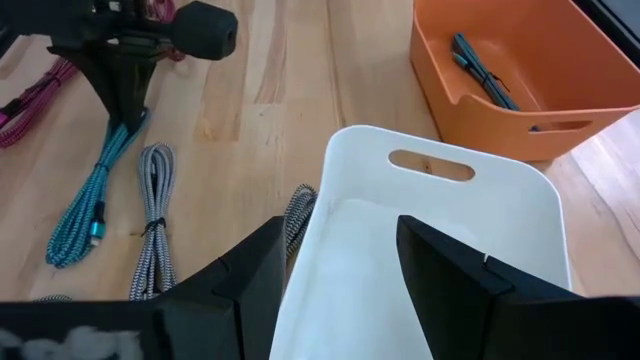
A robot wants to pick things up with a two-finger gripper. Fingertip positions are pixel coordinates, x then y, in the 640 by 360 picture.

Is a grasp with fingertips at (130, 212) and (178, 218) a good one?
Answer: Yes

